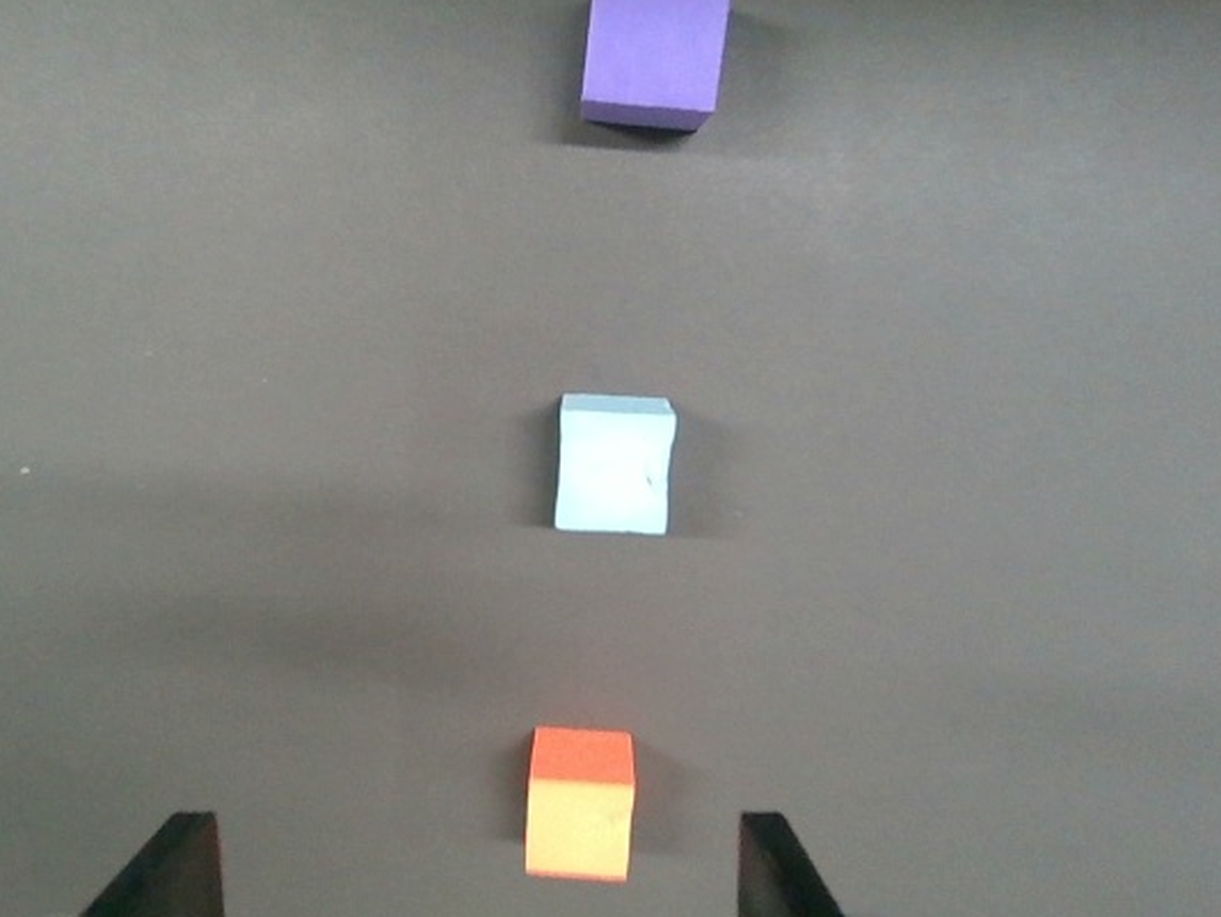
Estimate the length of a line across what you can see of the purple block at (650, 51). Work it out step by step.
Actual size ≈ 6.2 cm
Opposite edges: (585, 45), (724, 58)
Size in the image = sqrt((724 - 585)^2 + (58 - 45)^2) = 140 px
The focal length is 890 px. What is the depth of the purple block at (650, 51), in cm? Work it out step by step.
Distance from the camera = focal length * actual size / size in the image = 890 * 6.2 / 140 = 39.4 cm
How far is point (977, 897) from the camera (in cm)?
56.7
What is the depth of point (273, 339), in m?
0.502
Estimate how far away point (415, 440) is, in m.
0.512
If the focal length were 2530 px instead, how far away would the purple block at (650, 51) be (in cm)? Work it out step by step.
Distance from the camera = focal length * actual size / size in the image = 2530 * 6.2 / 140 = 112.0 cm
